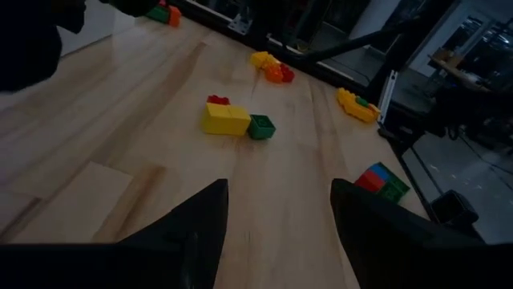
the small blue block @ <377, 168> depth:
0.41 metres
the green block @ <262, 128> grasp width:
0.04 metres
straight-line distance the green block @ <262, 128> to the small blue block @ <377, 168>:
0.19 metres
